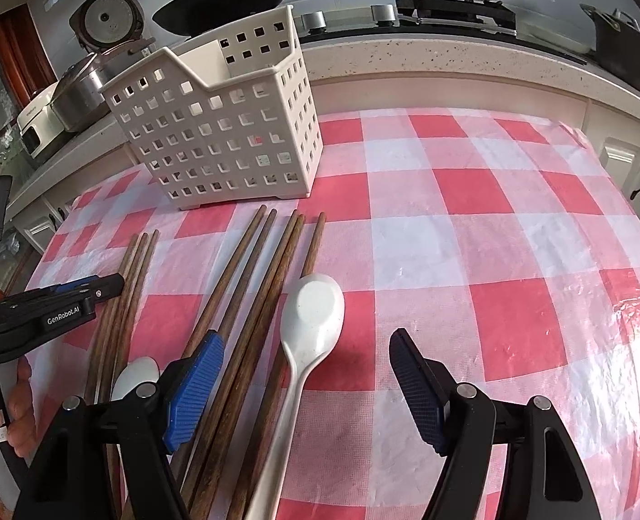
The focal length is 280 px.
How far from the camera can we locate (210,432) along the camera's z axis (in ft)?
0.384

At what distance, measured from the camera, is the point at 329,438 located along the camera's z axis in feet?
0.368

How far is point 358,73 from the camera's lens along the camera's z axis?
0.258m

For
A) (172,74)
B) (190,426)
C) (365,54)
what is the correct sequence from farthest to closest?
(365,54) → (172,74) → (190,426)

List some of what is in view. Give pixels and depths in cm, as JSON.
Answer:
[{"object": "white spoon", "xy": [305, 332], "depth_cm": 12.6}, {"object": "plastic tablecloth", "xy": [477, 246], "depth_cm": 16.2}, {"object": "white basket", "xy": [223, 132], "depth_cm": 17.7}]

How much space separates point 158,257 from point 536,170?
1.169 feet

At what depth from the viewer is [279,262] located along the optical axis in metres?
0.181

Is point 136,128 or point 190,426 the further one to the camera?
point 136,128

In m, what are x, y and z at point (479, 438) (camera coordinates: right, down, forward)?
(0.037, 0.040, 0.046)

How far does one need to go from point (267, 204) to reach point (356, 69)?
0.185 meters

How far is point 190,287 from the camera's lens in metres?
0.187

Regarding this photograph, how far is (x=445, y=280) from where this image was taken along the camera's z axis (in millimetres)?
152

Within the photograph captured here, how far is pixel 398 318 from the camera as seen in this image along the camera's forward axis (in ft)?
0.473

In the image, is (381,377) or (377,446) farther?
(381,377)

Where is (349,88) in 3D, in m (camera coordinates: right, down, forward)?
(0.037, -0.202, 0.286)

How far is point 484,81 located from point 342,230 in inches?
10.90

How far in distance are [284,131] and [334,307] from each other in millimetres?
119

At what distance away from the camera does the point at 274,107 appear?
0.159 metres
